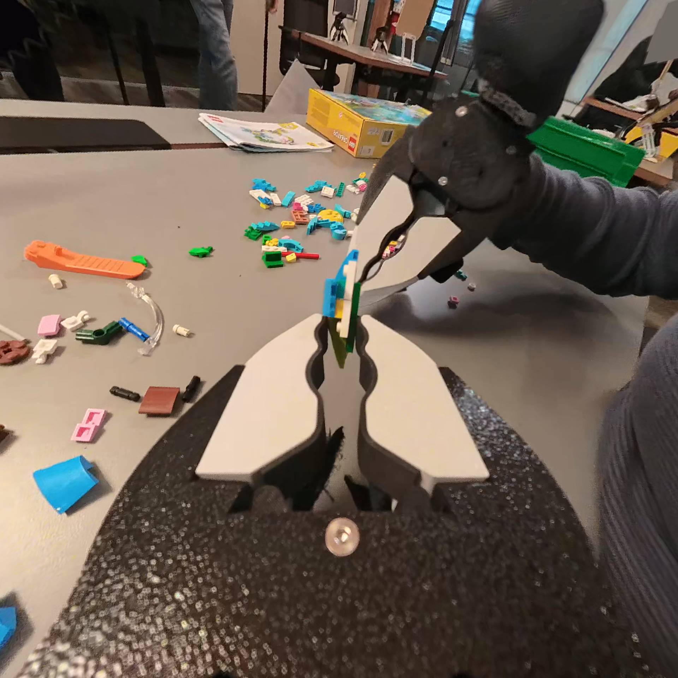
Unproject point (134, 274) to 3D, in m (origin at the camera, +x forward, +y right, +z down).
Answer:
(0.216, -0.155, -0.049)

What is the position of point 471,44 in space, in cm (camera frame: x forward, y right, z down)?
(12.4, 5.8, -12.8)

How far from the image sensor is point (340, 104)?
533 millimetres

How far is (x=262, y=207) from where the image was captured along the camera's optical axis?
0.337 meters

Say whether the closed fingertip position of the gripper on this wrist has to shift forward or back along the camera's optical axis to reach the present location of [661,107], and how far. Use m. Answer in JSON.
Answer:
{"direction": "forward", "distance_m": 1.327}

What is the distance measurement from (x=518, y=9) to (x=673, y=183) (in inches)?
81.36

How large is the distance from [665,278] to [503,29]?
288 mm

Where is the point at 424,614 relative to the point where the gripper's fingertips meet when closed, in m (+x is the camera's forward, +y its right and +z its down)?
(-0.102, 0.012, 0.050)

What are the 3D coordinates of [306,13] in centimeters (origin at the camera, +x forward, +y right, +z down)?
(274.8, -31.6, -314.0)

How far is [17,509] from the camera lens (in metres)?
0.120

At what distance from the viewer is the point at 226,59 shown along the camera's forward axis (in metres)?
1.586

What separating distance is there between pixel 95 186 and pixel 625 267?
0.527 metres

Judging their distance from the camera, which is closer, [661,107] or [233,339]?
[233,339]

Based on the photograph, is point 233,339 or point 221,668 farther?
point 233,339

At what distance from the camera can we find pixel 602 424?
22.6 cm

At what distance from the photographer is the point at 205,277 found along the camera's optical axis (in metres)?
0.238

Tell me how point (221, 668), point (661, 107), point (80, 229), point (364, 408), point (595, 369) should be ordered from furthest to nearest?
point (661, 107)
point (595, 369)
point (80, 229)
point (364, 408)
point (221, 668)

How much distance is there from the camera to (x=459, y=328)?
0.879ft

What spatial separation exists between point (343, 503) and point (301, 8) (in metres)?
4.135

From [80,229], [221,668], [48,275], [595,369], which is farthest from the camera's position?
[595,369]

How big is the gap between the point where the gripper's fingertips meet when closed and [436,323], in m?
0.151

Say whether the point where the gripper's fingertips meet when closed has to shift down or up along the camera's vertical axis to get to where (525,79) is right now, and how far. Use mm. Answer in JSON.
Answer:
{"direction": "up", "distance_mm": 98}

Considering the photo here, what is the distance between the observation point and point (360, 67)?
2051mm

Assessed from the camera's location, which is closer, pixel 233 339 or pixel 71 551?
pixel 71 551

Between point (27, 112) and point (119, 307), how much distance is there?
39.9 cm

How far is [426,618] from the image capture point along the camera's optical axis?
0.135 ft

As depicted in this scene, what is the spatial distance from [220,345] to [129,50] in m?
4.284
